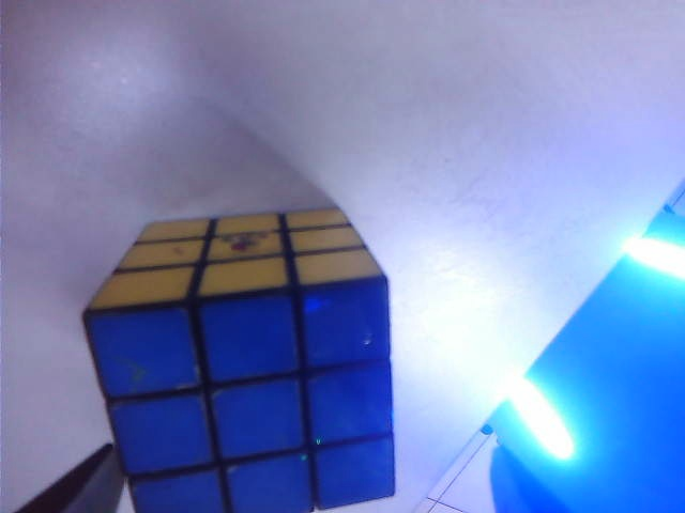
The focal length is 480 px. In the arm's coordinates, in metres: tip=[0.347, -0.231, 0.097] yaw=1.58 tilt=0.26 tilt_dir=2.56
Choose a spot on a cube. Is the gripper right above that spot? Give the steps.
Cube: at (239, 330)
Spot straight below the gripper: (301, 419)
Gap right in the picture ≈ -0.012 m
Gap up in the picture ≈ 0.022 m
Picture right, in the arm's axes = (cos(yaw), sin(yaw)) = (cos(1.58), sin(1.58)) = (-0.009, 1.000)
Picture up, in the arm's axes = (-sin(yaw), cos(yaw)) = (-1.000, -0.009)
Move = gap right · picture right + gap up · picture up = -0.012 · (-0.009, 1.000) + 0.022 · (-1.000, -0.009) = (-0.022, -0.012) m
Goal = tip + move = (0.347, -0.231) + (-0.022, -0.012) = (0.325, -0.243) m
Length of the move = √((-0.022)² + (-0.012)²) = 0.025 m
Lined up (within 0.02 m)? 0.025 ≥ 0.02, so no
